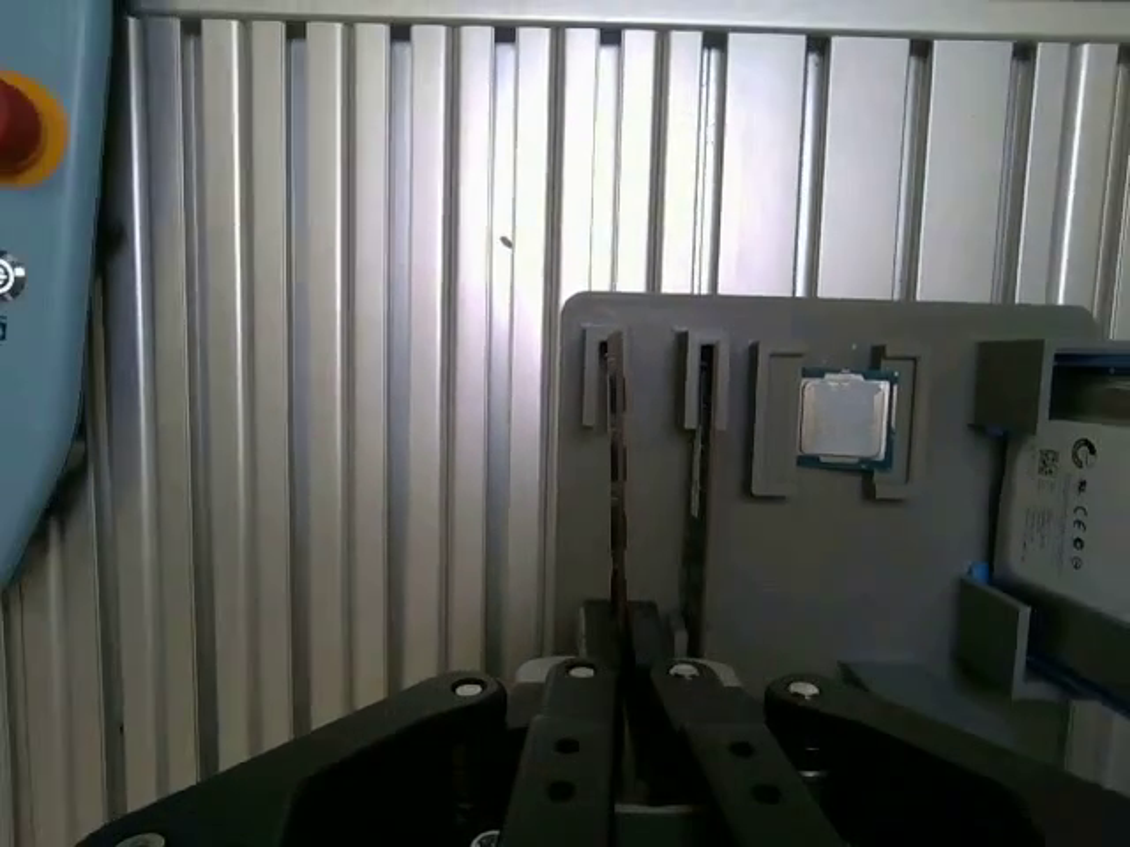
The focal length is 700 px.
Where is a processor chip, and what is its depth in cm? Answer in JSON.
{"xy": [844, 433], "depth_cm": 25.8}
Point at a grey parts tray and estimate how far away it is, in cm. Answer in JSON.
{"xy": [834, 565], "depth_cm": 27.1}
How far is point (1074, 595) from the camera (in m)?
0.226
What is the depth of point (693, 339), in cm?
24.4
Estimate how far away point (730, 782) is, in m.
0.079
